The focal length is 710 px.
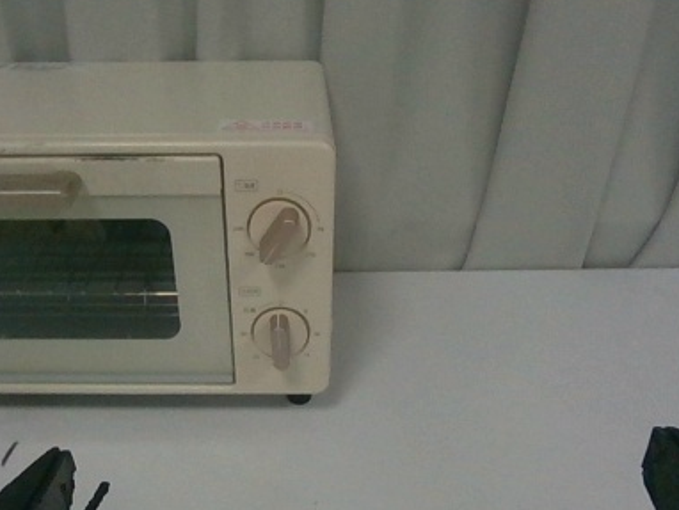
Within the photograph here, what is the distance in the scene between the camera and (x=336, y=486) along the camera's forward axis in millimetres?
438

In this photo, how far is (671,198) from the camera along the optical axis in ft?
2.01

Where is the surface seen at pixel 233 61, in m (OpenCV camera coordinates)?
(-0.077, -0.140, 0.517)

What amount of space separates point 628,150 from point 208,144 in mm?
364

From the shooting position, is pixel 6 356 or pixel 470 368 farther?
pixel 470 368

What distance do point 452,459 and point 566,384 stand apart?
13.1 cm

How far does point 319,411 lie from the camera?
0.50m

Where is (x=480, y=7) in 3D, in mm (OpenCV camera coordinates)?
(98, -173, 518)

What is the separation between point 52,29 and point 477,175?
1.123 ft

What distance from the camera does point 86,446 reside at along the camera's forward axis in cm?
45.2

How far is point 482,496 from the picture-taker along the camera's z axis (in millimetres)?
439

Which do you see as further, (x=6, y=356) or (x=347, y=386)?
(x=347, y=386)

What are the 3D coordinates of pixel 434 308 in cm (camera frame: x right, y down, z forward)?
(8.2, 4.7, 62.9)

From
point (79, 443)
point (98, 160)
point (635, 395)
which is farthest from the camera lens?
point (635, 395)

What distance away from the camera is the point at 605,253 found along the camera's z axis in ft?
2.08

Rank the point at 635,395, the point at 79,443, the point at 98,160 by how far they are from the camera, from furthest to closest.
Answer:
1. the point at 635,395
2. the point at 79,443
3. the point at 98,160

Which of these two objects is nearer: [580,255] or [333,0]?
[333,0]

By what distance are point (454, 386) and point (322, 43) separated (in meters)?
0.27

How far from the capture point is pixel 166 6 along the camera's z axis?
1.633ft

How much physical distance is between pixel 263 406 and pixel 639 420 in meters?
0.27

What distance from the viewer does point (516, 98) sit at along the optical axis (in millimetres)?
546

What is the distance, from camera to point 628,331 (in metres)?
0.62

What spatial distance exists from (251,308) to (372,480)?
0.14 metres
